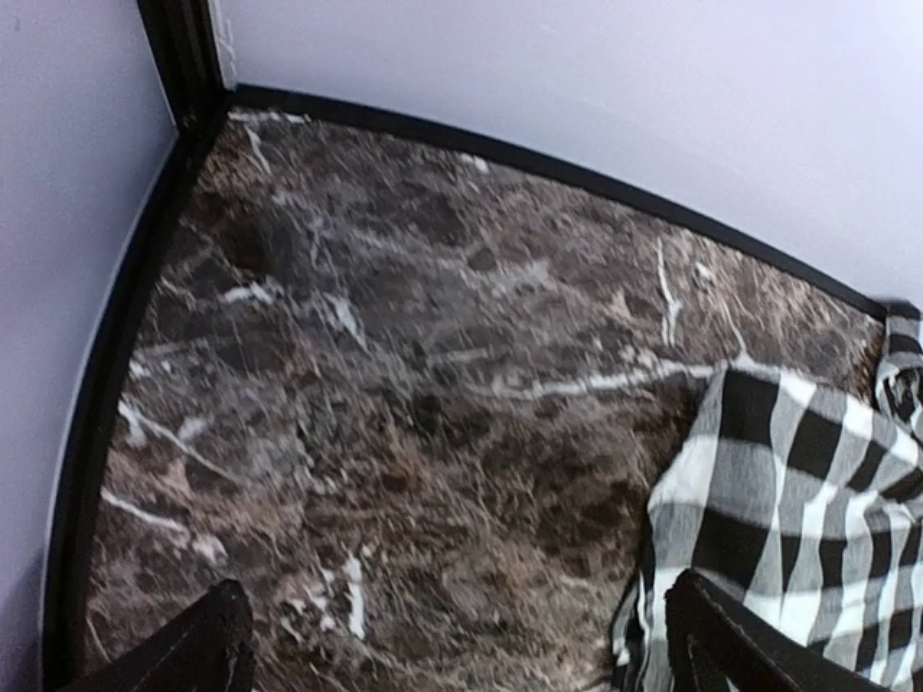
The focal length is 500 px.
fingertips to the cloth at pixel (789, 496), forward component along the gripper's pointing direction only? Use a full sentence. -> Along where the gripper points, the separation between its tips and the cloth at pixel (789, 496) is 13.6cm.
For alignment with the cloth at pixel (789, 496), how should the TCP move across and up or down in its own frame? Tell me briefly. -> Move the gripper 21.8cm right and 10.7cm down.
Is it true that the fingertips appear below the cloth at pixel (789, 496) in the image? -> Yes.
